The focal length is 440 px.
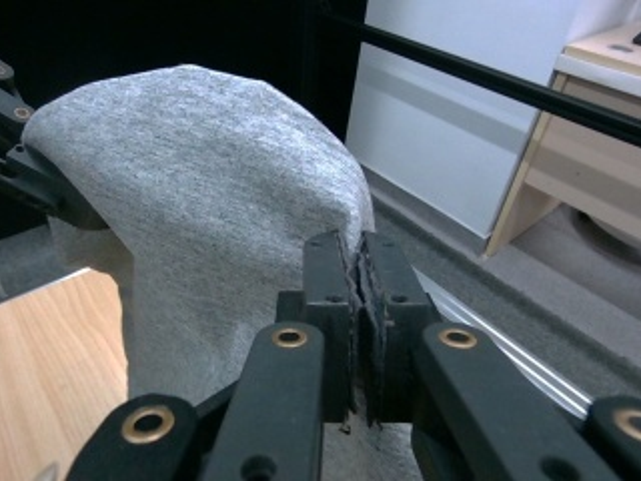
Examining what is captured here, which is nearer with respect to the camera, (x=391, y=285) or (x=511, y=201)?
(x=391, y=285)

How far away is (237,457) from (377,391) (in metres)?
0.038

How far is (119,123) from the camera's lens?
0.135m

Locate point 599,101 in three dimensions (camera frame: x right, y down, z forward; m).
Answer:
(0.721, -0.360, 1.130)

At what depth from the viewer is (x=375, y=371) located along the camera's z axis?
0.080 meters

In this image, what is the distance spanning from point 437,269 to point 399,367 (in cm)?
149.9

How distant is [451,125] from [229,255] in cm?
148.4

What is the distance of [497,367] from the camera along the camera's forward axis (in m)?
0.063

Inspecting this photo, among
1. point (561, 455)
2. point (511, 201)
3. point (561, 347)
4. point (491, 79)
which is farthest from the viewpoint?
point (511, 201)

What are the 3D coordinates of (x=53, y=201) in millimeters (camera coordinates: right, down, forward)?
(-99, -14, 158)

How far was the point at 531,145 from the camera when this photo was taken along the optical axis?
132.7cm

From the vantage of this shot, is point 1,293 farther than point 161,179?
Yes

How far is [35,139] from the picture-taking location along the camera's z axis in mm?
152

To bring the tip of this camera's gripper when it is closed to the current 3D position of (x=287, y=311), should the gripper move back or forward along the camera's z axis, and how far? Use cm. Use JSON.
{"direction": "back", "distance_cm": 2.6}

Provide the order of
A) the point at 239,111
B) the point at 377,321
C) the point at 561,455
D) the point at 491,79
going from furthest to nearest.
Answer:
the point at 491,79 → the point at 239,111 → the point at 377,321 → the point at 561,455

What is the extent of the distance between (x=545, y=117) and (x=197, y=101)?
136.9 centimetres

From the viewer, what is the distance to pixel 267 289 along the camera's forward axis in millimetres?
129

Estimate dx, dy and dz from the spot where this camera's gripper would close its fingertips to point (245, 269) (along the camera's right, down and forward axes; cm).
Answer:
(-2.9, 0.2, 1.9)

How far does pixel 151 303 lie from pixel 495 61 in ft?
4.449

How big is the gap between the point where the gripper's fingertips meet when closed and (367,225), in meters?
0.014

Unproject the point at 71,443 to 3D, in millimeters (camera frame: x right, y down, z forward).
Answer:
(-244, 199, 417)

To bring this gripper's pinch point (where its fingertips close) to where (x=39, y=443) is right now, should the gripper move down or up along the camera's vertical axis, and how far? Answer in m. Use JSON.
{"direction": "down", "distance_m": 0.192}

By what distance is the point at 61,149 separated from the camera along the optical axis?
14.5cm

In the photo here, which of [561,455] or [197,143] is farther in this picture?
[197,143]

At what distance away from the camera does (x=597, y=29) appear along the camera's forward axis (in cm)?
122.9

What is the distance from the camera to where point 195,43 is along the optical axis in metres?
1.296

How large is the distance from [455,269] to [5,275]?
149.2 centimetres
